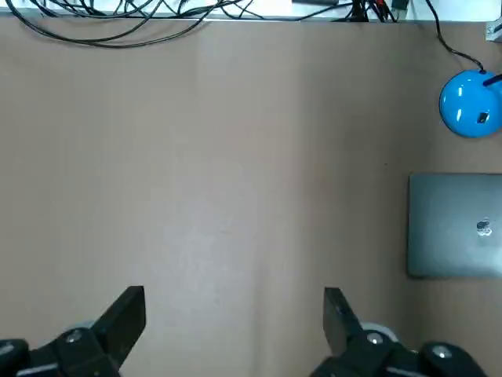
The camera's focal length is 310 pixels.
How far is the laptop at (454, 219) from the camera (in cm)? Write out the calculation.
Real span ≈ 21.5 cm
Endpoints: (454, 174), (454, 276)
Span in pixels = 276 − 174 = 102 px
Distance = focal length × real span ÷ span in pixels = 310 × 21.5 ÷ 102 = 65.3 cm
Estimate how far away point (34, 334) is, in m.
0.658
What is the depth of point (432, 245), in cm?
63.5
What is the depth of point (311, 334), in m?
0.644
